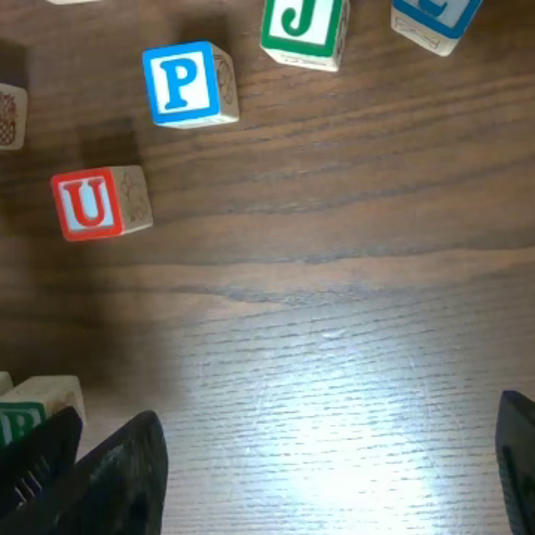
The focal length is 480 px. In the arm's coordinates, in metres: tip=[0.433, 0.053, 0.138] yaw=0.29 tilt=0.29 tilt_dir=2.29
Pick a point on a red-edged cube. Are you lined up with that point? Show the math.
Red-edged cube: pixel (101, 195)
Spot straight below the gripper: (355, 289)
Gap right in the picture ~ -0.111 m
Gap up in the picture ~ 0.046 m
Picture right, in the arm's axes = (cos(yaw), sin(yaw)) = (cos(0.29), sin(0.29)) = (0.958, 0.286)
Picture up, in the arm's axes = (-sin(yaw), cos(yaw)) = (-0.286, 0.958)
Move = gap right * picture right + gap up * picture up = -0.111 * (0.958, 0.286) + 0.046 * (-0.286, 0.958) = (-0.119, 0.012) m
Goal = tip + move = (0.433, 0.053) + (-0.119, 0.012) = (0.314, 0.065) m
Length of the move = sqrt((-0.119)**2 + 0.012**2) = 0.120 m
Lined up (within 0.02 m)? 0.120 >= 0.02, so no
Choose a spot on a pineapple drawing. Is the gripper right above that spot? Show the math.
Pineapple drawing: pixel (5, 109)
Spot straight below the gripper: (355, 289)
Gap right in the picture ~ -0.165 m
Gap up in the picture ~ 0.086 m
Picture right, in the arm's axes = (cos(yaw), sin(yaw)) = (cos(0.29), sin(0.29)) = (0.958, 0.286)
Picture up, in the arm's axes = (-sin(yaw), cos(yaw)) = (-0.286, 0.958)
Move = gap right * picture right + gap up * picture up = -0.165 * (0.958, 0.286) + 0.086 * (-0.286, 0.958) = (-0.183, 0.035) m
Goal = tip + move = (0.433, 0.053) + (-0.183, 0.035) = (0.250, 0.088) m
Length of the move = sqrt((-0.183)**2 + 0.035**2) = 0.186 m
Lined up (within 0.02 m)? 0.186 >= 0.02, so no
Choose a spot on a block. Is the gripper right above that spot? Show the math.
Block: pixel (187, 69)
Spot straight below the gripper: (355, 289)
Gap right in the picture ~ -0.068 m
Gap up in the picture ~ 0.098 m
Picture right, in the arm's axes = (cos(yaw), sin(yaw)) = (cos(0.29), sin(0.29)) = (0.958, 0.286)
Picture up, in the arm's axes = (-sin(yaw), cos(yaw)) = (-0.286, 0.958)
Move = gap right * picture right + gap up * picture up = -0.068 * (0.958, 0.286) + 0.098 * (-0.286, 0.958) = (-0.093, 0.074) m
Goal = tip + move = (0.433, 0.053) + (-0.093, 0.074) = (0.340, 0.127) m
Length of the move = sqrt((-0.093)**2 + 0.074**2) = 0.119 m
Lined up (within 0.02 m)? 0.119 >= 0.02, so no
